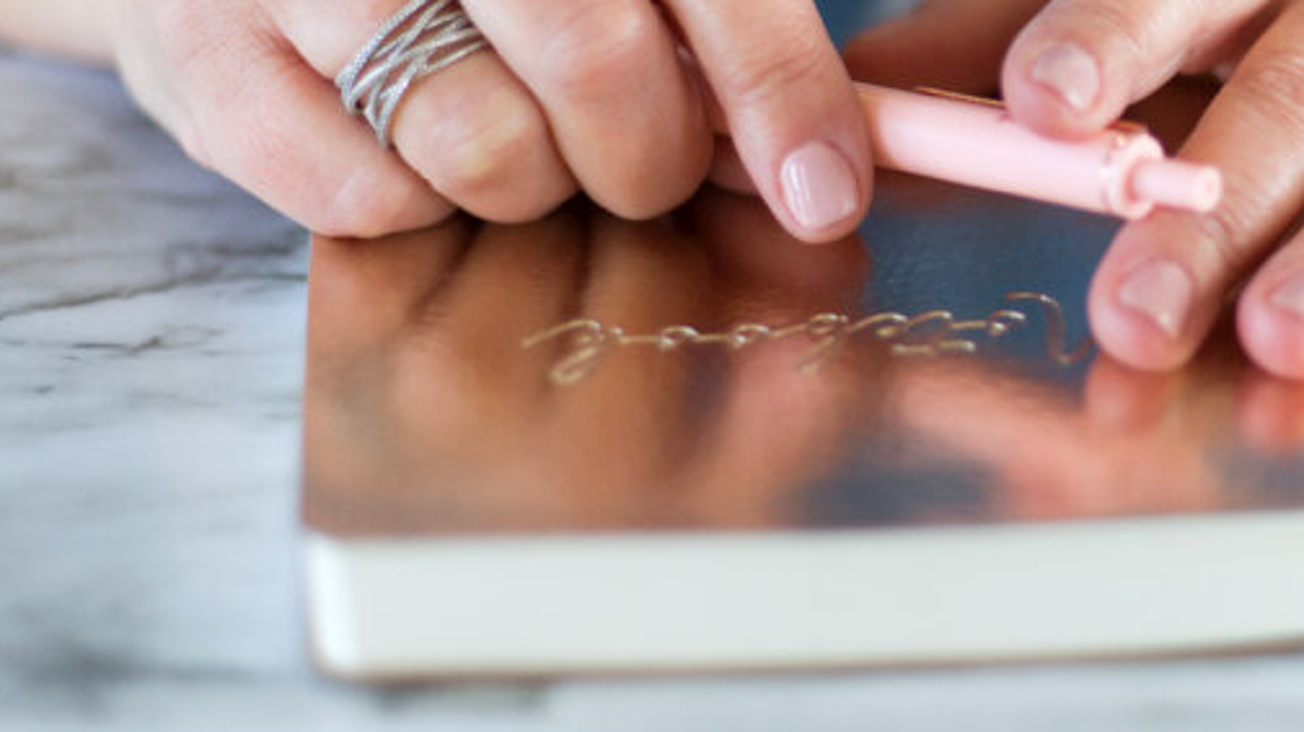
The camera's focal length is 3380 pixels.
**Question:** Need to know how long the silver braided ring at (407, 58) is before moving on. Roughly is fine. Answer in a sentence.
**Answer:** My estimate is 2 cm.

